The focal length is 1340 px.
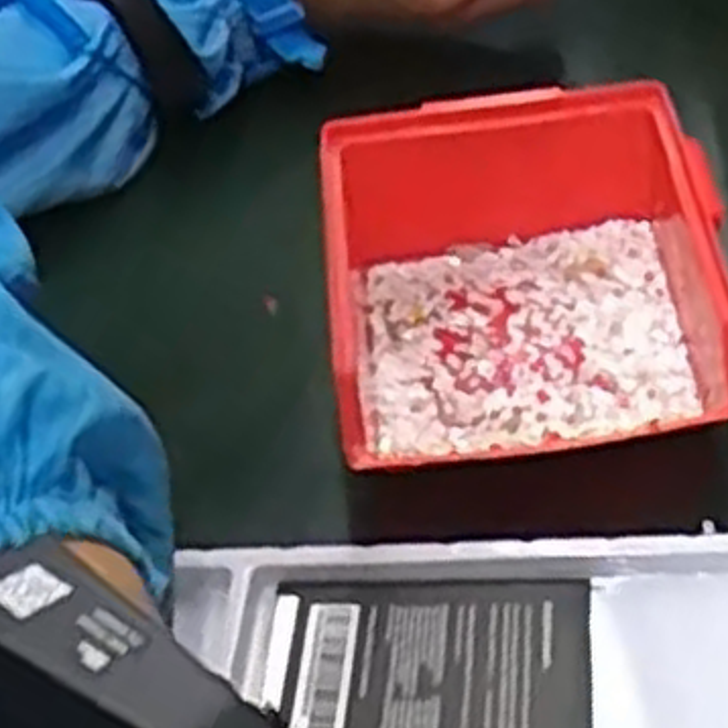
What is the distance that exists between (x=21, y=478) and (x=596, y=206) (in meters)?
0.242

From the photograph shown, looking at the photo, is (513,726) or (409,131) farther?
(409,131)

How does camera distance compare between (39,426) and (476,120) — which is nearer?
(39,426)

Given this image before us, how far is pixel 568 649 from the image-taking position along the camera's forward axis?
376 millimetres

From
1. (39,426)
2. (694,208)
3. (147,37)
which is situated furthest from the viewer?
(147,37)

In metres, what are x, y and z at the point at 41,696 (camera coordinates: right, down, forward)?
(-0.053, 0.055, 0.237)

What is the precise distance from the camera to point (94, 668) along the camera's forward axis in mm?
237

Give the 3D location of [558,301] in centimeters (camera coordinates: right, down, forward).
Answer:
(6.8, -2.2, 46.6)

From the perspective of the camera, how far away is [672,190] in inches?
16.96

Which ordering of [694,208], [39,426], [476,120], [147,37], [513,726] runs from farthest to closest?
[147,37], [476,120], [694,208], [513,726], [39,426]

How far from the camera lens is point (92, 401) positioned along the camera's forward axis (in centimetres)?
33.3

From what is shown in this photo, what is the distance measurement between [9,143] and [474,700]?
10.94 inches

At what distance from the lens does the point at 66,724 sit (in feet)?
0.771

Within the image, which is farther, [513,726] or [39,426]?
[513,726]

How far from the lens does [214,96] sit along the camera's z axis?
57.2 cm

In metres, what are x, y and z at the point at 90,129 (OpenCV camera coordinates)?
(-0.105, -0.092, 0.532)

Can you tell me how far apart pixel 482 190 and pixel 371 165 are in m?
0.041

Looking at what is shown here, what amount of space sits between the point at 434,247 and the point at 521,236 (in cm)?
3.3

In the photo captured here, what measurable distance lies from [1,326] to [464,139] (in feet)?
0.617

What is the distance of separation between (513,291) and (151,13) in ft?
0.626

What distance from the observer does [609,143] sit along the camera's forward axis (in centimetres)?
46.4

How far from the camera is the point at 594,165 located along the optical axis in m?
0.470

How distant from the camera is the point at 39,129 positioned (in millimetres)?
516
